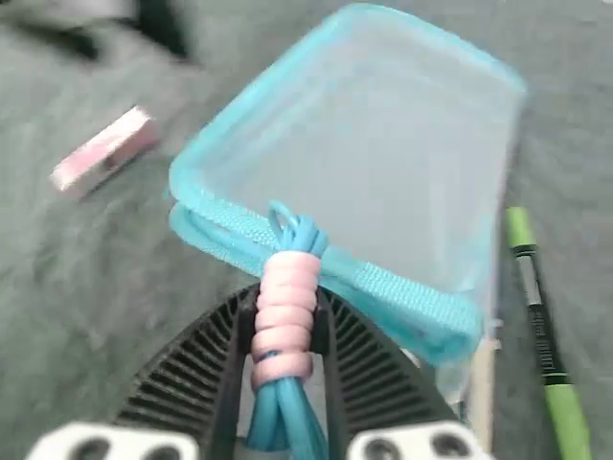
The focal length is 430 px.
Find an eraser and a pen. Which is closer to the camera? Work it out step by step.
Eraser: pixel (103, 150), depth ≈ 26.4 cm
Pen: pixel (541, 326), depth ≈ 22.6 cm
Compare the depths: 22.6 < 26.4
Answer: pen
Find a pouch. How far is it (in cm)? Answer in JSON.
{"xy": [383, 163], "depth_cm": 26.7}
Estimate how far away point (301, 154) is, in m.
0.261
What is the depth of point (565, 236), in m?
0.251
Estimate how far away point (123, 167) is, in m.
0.274
